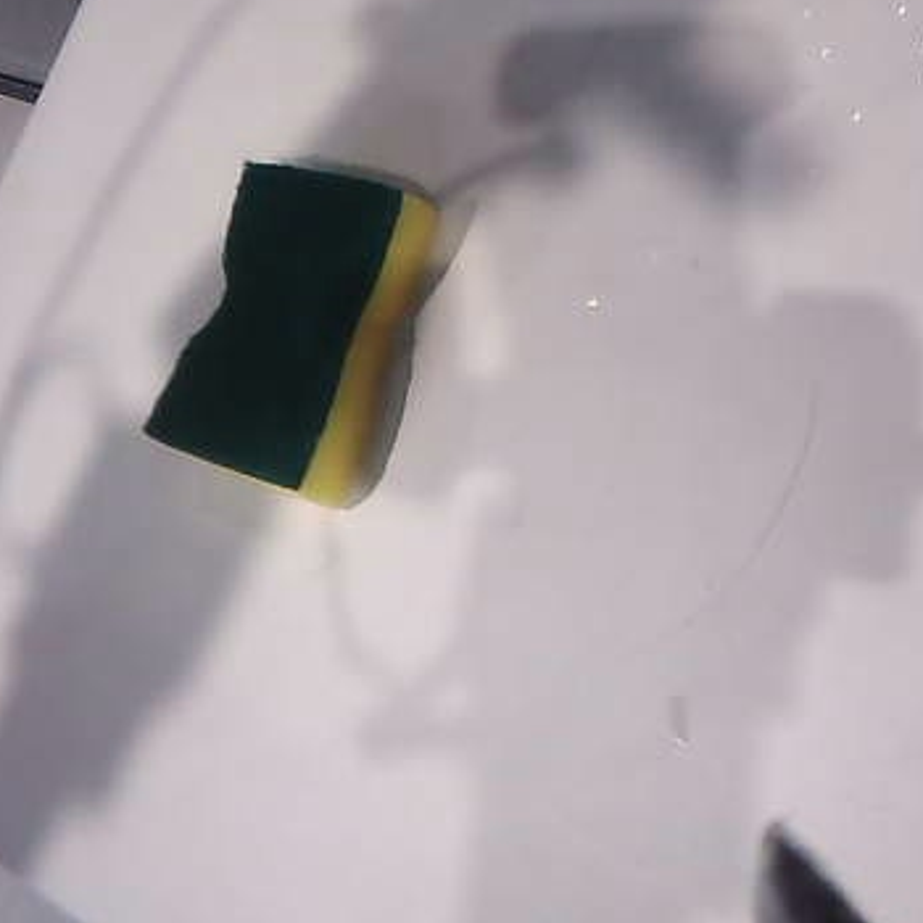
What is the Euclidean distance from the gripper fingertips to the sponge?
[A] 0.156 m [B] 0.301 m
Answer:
B
